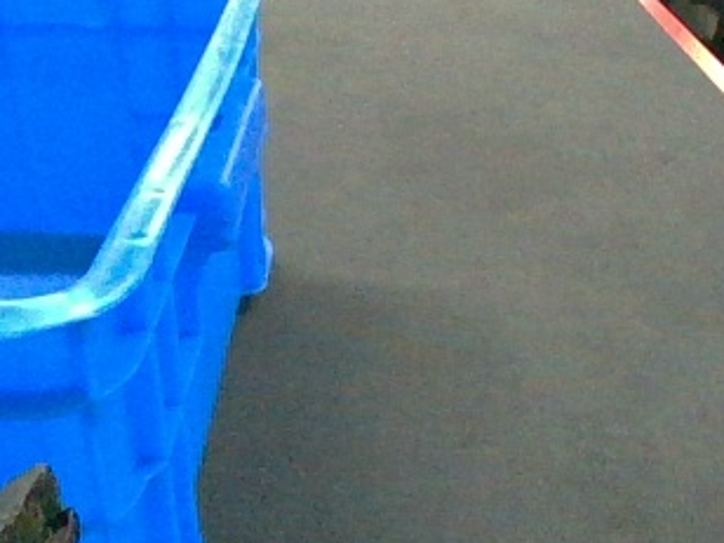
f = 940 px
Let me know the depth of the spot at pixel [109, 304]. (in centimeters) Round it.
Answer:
22 centimeters
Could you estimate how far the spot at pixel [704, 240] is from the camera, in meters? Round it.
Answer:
0.62 meters
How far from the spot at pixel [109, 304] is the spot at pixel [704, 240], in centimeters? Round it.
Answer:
49 centimeters
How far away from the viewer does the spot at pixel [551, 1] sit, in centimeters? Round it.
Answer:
115 centimeters
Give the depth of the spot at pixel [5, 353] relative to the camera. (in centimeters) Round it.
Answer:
23 centimeters
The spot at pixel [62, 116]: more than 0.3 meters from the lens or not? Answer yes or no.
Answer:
Yes
